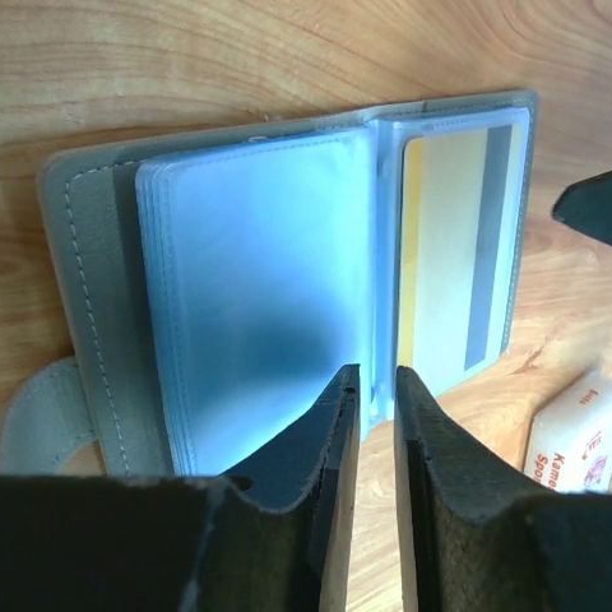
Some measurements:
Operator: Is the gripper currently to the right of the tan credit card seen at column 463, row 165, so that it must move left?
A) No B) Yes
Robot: A)
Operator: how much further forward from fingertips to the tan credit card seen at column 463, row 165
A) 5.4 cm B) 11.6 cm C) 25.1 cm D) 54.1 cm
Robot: A)
